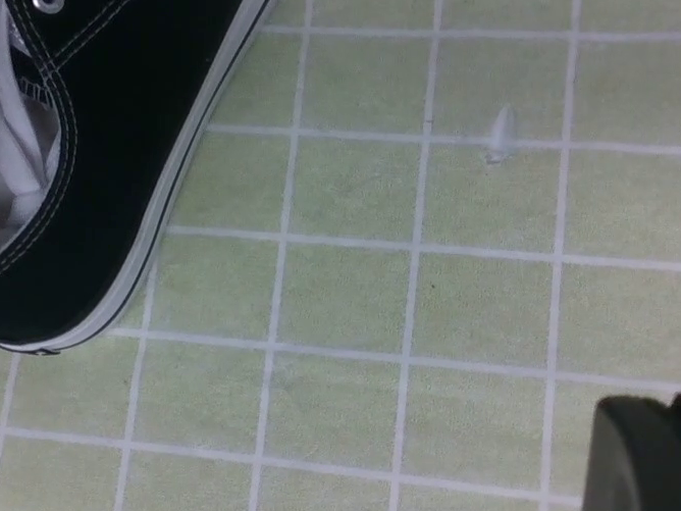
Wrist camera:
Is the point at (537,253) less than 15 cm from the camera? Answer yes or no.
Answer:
no
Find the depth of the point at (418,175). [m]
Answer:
roughly 0.340 m
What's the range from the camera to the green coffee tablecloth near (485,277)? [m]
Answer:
roughly 0.329 m
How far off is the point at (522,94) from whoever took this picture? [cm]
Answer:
roughly 34.0 cm
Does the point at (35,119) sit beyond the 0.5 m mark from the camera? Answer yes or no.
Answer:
no
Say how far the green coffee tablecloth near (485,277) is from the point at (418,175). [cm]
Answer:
roughly 4.5 cm
